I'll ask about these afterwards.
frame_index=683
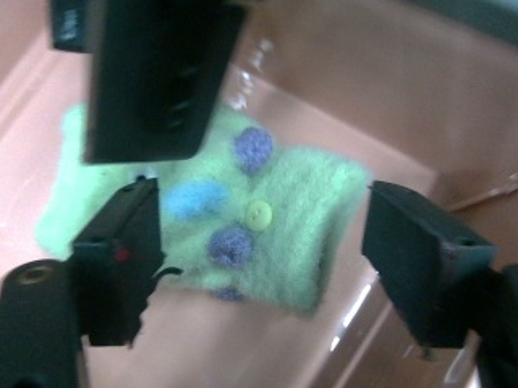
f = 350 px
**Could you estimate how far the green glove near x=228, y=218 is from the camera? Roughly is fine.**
13 cm

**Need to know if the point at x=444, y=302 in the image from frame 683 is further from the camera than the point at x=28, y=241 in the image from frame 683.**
No

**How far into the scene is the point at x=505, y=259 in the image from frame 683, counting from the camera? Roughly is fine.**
12 cm

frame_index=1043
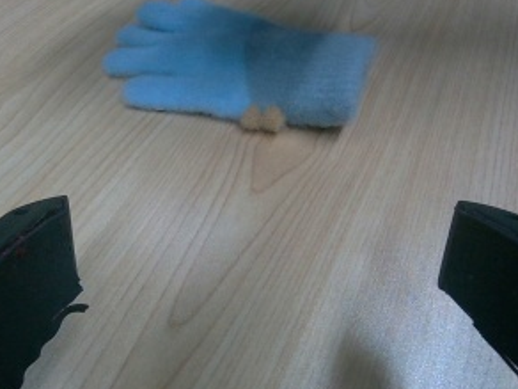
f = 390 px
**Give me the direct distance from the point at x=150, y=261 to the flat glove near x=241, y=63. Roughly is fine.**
10 cm

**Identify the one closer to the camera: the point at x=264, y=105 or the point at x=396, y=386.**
The point at x=396, y=386

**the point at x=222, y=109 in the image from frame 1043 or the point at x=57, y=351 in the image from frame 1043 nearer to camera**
The point at x=57, y=351 in the image from frame 1043

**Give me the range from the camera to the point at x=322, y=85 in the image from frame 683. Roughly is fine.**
15 cm

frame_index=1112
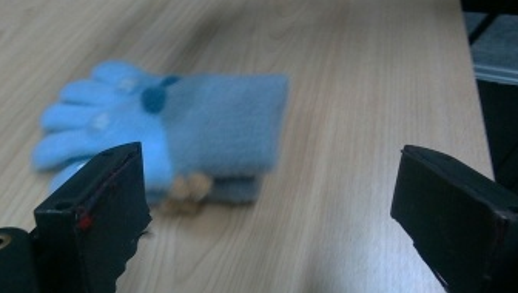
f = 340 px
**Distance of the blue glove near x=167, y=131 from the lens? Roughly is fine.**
15 cm

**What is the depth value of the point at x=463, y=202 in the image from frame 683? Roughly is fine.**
15 cm

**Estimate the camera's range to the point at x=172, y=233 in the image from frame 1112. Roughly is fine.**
15 cm

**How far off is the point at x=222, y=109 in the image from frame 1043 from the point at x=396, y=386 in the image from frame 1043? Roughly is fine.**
12 cm

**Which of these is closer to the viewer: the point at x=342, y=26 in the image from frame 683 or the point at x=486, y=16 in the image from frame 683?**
The point at x=486, y=16 in the image from frame 683

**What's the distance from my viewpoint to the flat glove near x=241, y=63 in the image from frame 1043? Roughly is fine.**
18 cm

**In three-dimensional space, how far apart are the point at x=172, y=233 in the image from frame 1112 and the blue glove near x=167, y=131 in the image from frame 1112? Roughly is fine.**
5 cm

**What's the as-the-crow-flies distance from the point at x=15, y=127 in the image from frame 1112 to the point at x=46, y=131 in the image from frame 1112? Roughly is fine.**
3 cm

